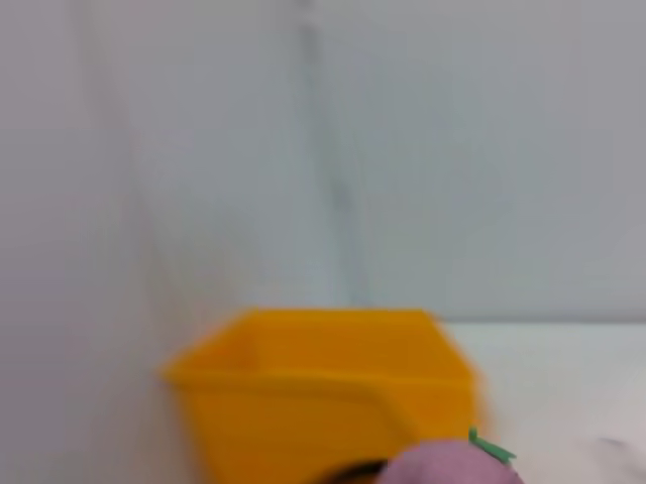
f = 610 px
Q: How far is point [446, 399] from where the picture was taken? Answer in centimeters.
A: Roughly 47.8cm
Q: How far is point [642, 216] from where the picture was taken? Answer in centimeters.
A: Roughly 70.3cm
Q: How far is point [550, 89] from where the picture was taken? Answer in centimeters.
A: Roughly 70.1cm
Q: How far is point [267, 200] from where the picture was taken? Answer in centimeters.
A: Roughly 72.7cm
